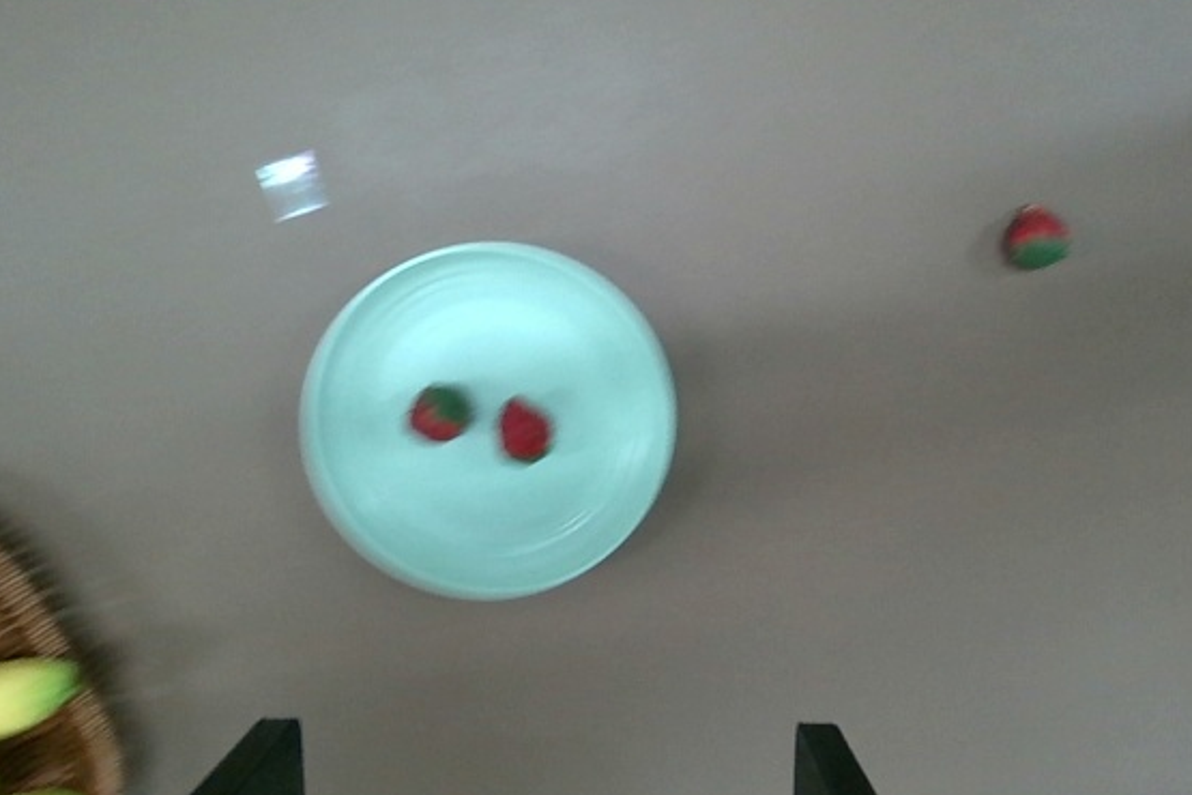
> Could you tell me the width of the pale green plate at (574, 329)?
Roughly 20.3 cm.
> The wicker basket at (7, 579) — depth?
The depth is 43.6 cm.
> Find the depth of the pale green plate at (574, 329).
About 46.4 cm from the camera.
